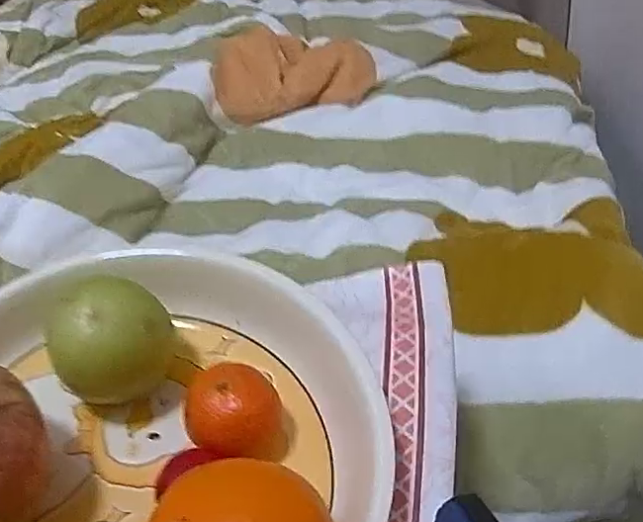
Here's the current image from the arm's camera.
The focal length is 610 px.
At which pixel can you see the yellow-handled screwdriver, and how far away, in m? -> I can't find the yellow-handled screwdriver in this picture.
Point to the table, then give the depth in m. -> No table in view, so I can't say.
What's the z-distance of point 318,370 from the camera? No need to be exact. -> 0.24 metres.
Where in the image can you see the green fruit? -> 108,338
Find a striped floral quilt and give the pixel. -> 200,160
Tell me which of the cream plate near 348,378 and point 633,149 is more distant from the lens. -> Point 633,149.
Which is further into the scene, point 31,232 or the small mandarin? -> Point 31,232.
